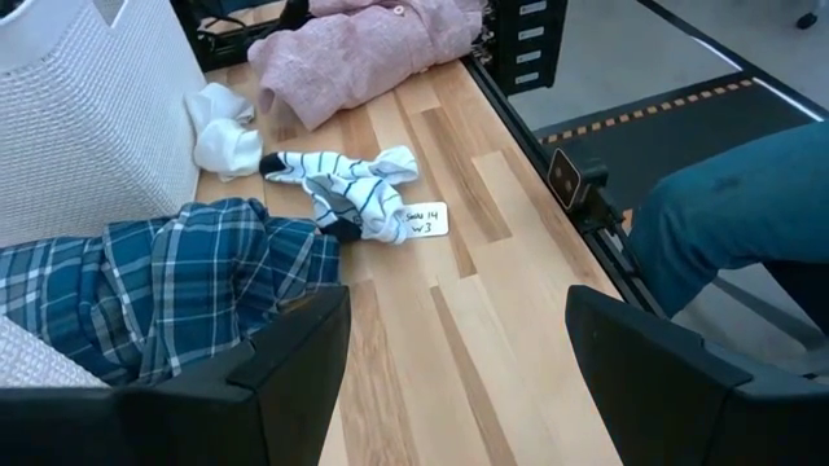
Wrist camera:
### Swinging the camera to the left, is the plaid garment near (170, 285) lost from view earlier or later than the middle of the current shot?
later

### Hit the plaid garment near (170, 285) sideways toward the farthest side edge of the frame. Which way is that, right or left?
right

